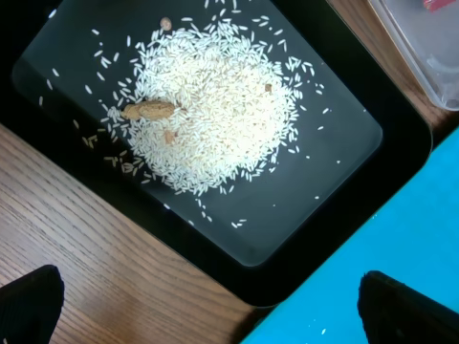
Is the black tray at (261, 258) positioned to the left or right of the gripper in this frame? Answer in a sentence. -> It's right for the black tray at (261, 258).
The black tray at (261, 258): how far in front of the fingers, along the direction the hand points? Tell me briefly. -> Roughly 143 mm.
